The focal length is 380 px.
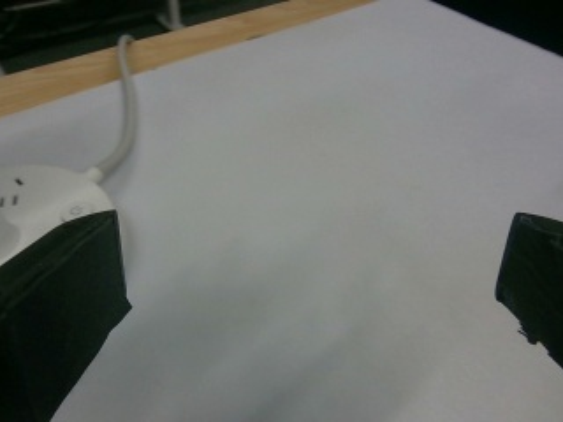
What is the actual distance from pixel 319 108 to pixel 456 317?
20.6 centimetres

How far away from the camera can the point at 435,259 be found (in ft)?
0.798

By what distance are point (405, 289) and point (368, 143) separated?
0.439 ft

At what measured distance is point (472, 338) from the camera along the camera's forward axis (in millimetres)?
210

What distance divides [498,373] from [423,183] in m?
0.138

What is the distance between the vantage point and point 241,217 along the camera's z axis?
0.250m

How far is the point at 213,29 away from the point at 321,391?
1.377ft

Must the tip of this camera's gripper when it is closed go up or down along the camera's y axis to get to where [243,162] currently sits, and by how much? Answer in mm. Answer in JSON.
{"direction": "up", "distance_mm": 44}

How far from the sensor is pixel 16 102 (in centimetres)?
33.3

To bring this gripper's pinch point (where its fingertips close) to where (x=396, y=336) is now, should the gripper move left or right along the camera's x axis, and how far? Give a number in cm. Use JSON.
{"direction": "right", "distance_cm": 5.5}

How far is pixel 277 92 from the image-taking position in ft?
1.149

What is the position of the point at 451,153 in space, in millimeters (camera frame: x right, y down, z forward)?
(139, -47, 316)

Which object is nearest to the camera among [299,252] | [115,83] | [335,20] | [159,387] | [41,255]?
[41,255]

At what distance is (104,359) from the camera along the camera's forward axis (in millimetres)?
183

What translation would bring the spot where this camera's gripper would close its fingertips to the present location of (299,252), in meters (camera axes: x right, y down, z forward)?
(0.004, 0.018, 0.122)

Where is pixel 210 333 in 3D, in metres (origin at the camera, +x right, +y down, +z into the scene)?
(-0.037, 0.063, 0.197)

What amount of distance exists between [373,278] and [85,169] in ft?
0.681

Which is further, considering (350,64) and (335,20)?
(335,20)

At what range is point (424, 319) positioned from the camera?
0.215 metres

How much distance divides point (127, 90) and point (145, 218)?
14.2 centimetres

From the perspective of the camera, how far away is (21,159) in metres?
0.265

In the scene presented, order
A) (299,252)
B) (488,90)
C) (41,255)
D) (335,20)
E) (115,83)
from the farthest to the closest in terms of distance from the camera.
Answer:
1. (335,20)
2. (488,90)
3. (115,83)
4. (299,252)
5. (41,255)

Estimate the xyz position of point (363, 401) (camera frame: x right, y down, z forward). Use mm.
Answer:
(39, 92, 183)

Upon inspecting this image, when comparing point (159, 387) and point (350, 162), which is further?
point (350, 162)

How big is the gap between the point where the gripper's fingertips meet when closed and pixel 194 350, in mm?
111

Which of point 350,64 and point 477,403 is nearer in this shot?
point 477,403

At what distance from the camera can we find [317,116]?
0.330 m
